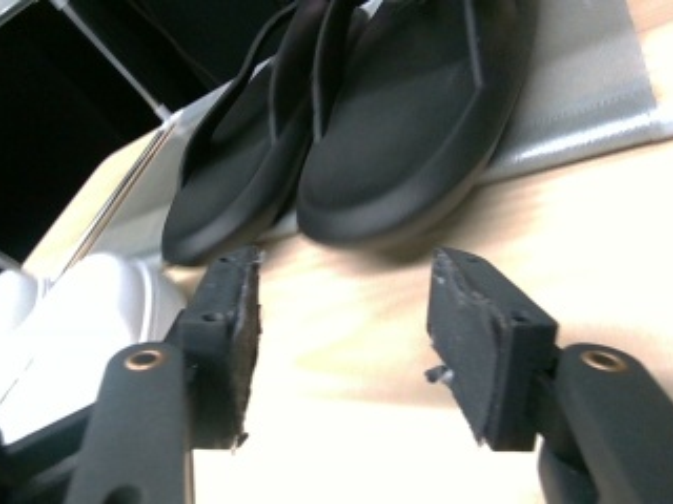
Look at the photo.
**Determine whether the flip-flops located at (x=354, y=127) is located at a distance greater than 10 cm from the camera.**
yes

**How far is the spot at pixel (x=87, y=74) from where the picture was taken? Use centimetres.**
Looks like 144.6 cm.

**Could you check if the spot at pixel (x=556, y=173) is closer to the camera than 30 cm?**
yes

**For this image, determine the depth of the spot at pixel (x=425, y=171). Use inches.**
I'd estimate 6.3 in.

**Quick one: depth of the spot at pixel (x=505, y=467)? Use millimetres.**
Close to 125 mm.

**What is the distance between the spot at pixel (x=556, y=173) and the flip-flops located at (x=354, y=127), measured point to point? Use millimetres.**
~85 mm

